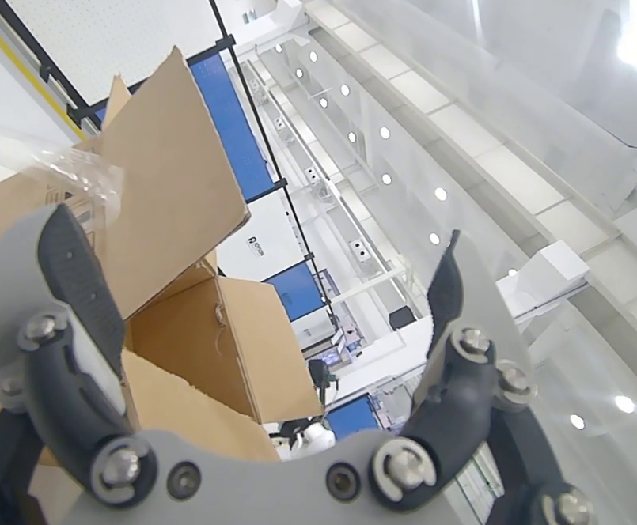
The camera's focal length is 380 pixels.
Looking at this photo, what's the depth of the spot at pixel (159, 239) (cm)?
Roughly 23 centimetres from the viewpoint.
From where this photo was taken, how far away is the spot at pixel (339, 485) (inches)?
It's roughly 3 inches from the lens.
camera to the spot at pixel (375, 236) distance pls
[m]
I'd estimate 7.24 metres.
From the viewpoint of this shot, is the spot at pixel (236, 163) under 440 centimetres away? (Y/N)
Y.
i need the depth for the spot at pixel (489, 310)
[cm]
It's about 10 centimetres away.
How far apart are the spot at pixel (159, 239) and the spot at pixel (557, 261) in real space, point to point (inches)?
Close to 199 inches.
